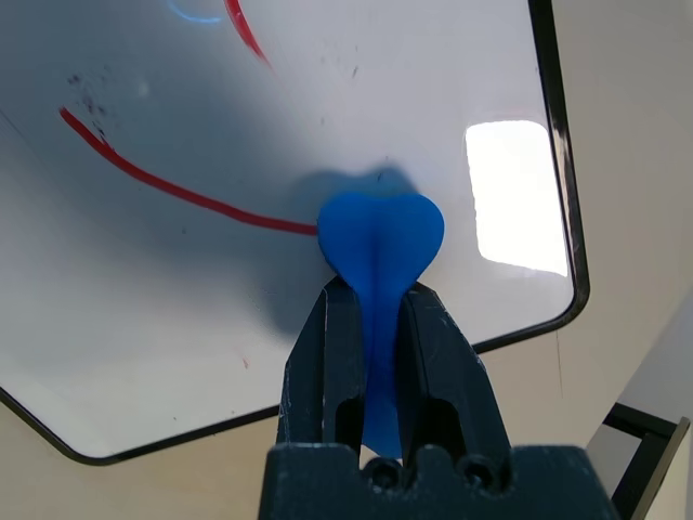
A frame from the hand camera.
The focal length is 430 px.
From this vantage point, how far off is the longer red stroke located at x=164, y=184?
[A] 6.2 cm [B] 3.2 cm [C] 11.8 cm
[C]

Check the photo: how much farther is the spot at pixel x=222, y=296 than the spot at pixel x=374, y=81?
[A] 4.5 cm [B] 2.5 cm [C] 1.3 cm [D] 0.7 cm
[B]

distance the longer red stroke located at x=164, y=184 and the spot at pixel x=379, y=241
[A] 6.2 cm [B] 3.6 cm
[A]

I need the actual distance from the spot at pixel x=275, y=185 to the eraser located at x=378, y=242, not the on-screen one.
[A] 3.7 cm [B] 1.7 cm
[A]

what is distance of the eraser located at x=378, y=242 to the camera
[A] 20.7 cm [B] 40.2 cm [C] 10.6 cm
[C]

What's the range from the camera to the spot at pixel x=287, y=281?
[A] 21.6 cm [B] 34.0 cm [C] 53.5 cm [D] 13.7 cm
[D]

